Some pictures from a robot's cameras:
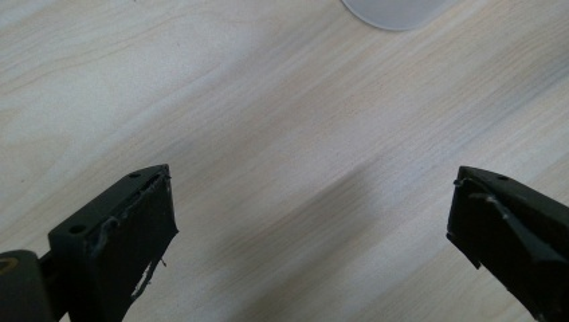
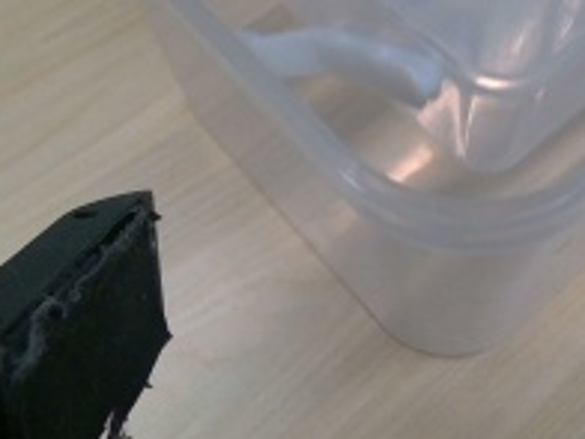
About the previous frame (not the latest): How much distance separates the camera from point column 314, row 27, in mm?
134 mm
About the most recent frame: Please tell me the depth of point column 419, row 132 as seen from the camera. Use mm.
254 mm
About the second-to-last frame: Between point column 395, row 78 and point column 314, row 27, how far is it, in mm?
44 mm
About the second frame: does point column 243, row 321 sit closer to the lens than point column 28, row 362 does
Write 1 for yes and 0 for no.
0
